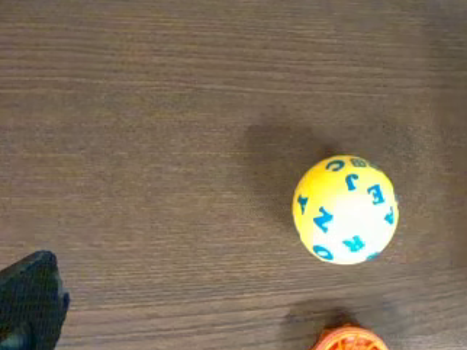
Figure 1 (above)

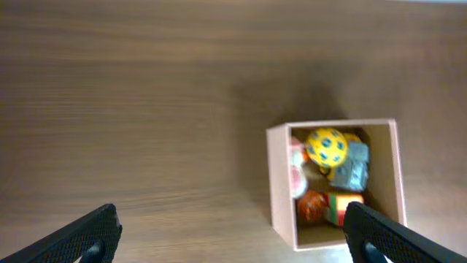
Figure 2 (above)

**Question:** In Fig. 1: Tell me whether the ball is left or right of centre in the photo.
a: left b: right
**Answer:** b

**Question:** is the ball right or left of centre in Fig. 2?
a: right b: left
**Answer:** a

